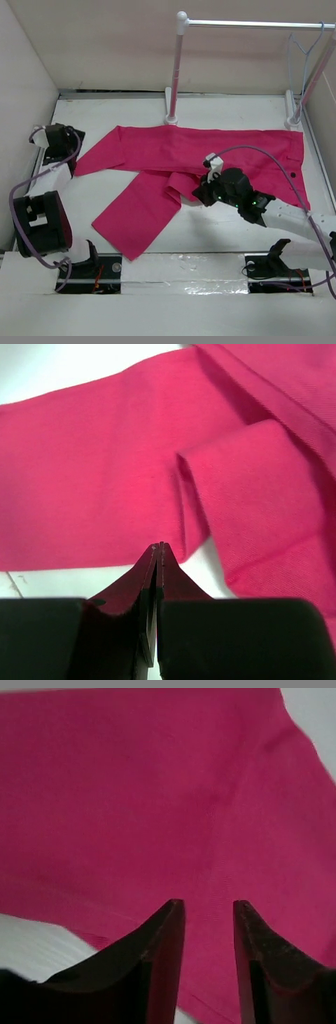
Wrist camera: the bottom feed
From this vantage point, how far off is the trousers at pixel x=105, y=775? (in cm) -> 20.0
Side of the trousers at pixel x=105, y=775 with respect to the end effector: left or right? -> left
